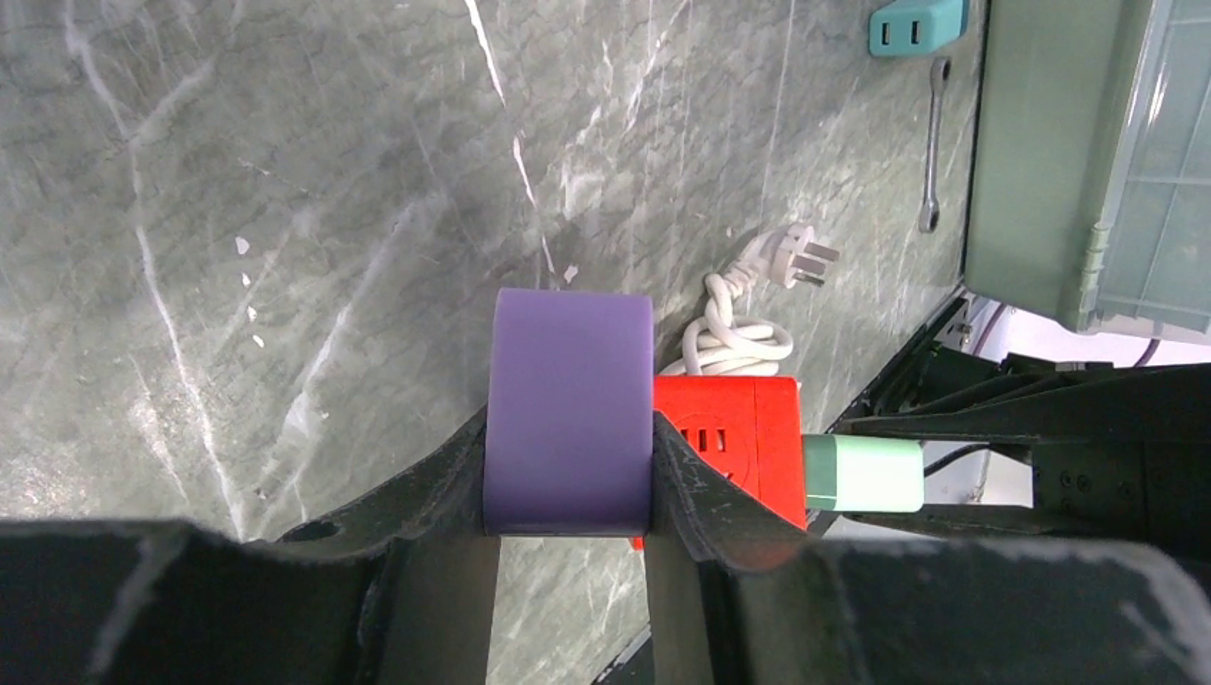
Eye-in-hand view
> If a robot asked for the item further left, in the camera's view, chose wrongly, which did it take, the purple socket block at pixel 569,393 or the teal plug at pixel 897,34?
The teal plug
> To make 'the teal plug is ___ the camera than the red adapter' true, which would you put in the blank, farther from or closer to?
Farther from
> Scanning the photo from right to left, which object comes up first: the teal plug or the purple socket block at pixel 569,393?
The teal plug
